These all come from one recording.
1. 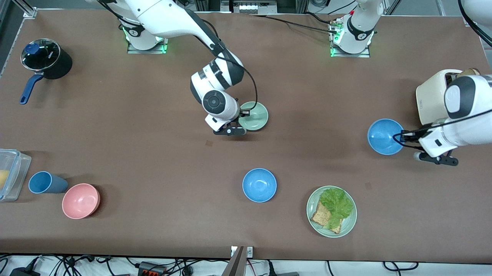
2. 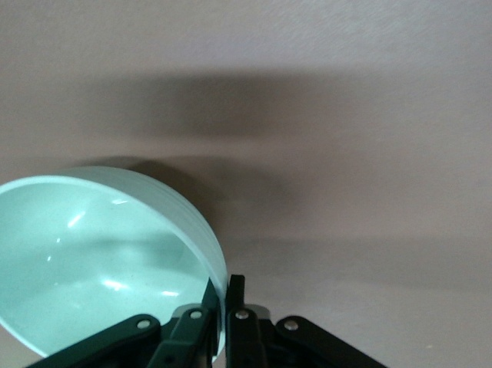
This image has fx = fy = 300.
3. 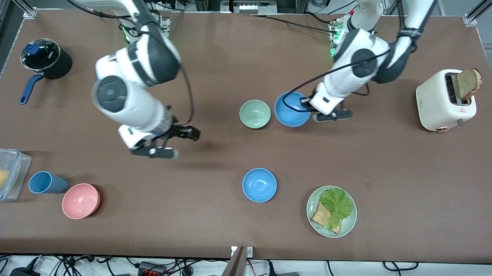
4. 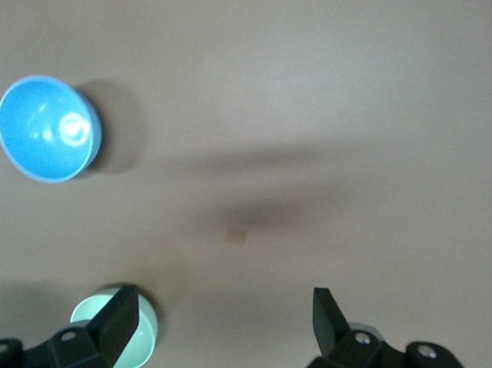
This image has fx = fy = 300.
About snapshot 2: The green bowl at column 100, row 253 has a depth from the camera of 186 mm.
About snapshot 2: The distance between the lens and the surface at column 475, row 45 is 126 mm.
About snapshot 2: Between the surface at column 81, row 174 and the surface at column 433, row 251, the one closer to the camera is the surface at column 81, row 174.
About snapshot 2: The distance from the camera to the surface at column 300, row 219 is 173 mm.
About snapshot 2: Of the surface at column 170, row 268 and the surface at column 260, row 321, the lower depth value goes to the surface at column 260, row 321.
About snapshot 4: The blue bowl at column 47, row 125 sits 413 mm from the camera.
